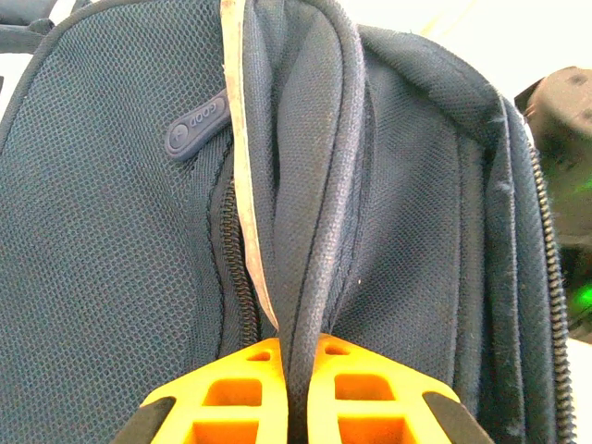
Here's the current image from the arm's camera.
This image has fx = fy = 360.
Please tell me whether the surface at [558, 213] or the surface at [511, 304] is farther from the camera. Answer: surface at [558, 213]
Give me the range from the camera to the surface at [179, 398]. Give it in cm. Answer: 6.3
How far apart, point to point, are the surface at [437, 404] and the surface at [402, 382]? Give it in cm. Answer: 0.8
